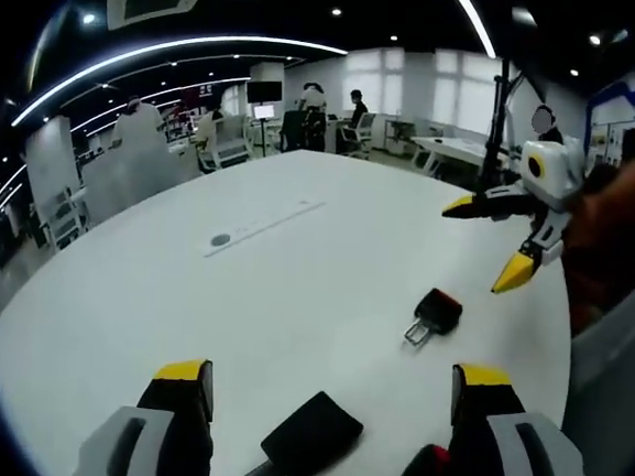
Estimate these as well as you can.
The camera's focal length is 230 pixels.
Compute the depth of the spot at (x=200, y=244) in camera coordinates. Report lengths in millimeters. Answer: 409 millimeters
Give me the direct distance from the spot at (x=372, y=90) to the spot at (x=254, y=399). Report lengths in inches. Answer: 230.8 inches
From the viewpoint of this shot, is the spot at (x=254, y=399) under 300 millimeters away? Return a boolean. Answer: True
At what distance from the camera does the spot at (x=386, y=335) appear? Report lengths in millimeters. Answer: 238 millimeters
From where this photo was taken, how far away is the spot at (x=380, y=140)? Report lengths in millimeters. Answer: 4351 millimeters
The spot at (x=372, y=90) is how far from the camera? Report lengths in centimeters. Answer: 461.0 centimeters
